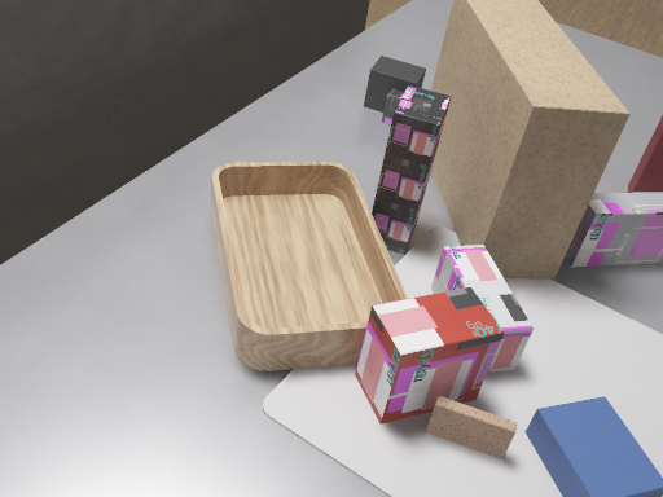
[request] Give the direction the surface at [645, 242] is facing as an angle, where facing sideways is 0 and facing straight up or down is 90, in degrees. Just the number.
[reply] 0
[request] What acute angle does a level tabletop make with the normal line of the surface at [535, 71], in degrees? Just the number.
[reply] 90
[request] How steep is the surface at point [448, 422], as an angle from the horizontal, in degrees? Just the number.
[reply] 90
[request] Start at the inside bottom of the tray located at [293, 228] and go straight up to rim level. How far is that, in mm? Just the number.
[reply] 37
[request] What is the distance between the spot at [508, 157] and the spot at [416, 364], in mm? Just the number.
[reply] 219
